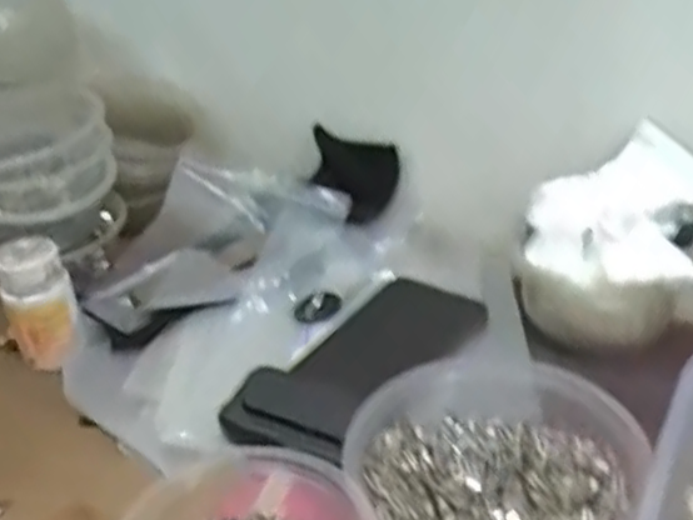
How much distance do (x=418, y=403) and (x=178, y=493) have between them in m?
0.129

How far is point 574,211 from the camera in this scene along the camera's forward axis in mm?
549

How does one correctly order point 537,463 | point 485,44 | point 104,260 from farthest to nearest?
point 485,44
point 104,260
point 537,463

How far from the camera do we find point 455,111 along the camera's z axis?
774 millimetres

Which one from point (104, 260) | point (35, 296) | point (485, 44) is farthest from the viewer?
point (485, 44)

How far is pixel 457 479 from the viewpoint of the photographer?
16.71 inches

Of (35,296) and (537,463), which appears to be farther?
(35,296)

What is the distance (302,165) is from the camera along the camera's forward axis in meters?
0.696

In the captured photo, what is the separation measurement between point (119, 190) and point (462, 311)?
0.260 meters

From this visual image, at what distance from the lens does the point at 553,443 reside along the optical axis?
444 mm

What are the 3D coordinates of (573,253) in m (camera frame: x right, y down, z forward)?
(0.138, -0.004, 0.535)

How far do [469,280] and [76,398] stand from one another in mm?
289

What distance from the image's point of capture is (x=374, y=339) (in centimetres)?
56.6

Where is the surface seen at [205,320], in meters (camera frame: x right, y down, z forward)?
(-0.096, 0.041, 0.593)

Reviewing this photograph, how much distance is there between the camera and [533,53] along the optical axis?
79.8cm

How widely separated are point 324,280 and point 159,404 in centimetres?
14.9

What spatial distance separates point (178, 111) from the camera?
72.1 centimetres

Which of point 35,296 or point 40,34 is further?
point 40,34

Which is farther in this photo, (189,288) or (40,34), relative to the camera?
(40,34)

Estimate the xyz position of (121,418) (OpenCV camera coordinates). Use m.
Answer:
(-0.138, 0.097, 0.533)

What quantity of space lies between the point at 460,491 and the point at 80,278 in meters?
0.326

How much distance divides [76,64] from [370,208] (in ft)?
0.911

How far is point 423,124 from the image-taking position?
752 millimetres
